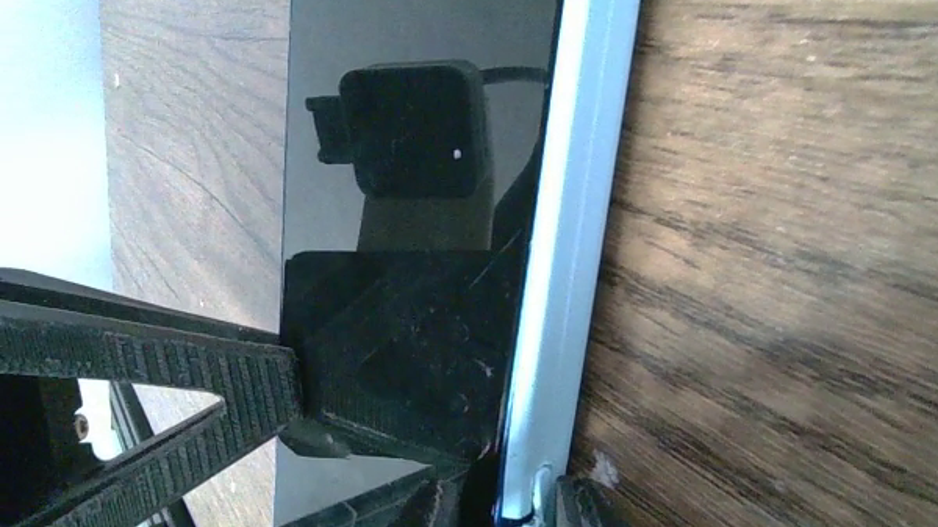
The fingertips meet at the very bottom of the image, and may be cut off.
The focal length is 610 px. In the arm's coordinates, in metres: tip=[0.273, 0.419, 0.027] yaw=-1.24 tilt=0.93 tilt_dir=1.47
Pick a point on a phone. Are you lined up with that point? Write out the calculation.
Phone: pixel (405, 14)
Going straight down, the gripper lands at: (507, 515)
Gap right in the picture ≈ -0.022 m
Gap up in the picture ≈ 0.081 m
Picture right, in the arm's axes = (cos(yaw), sin(yaw)) = (cos(-1.24), sin(-1.24)) = (0.325, -0.946)
Picture up, in the arm's axes = (-sin(yaw), cos(yaw)) = (0.946, 0.325)
Move = gap right · picture right + gap up · picture up = -0.022 · (0.325, -0.946) + 0.081 · (0.946, 0.325) = (0.069, 0.047) m
Target = tip + move = (0.273, 0.419) + (0.069, 0.047) = (0.342, 0.466) m
Distance to move = √(0.069² + 0.047²) = 0.083 m
Lined up (within 0.02 m)? 0.083 ≥ 0.02, so no
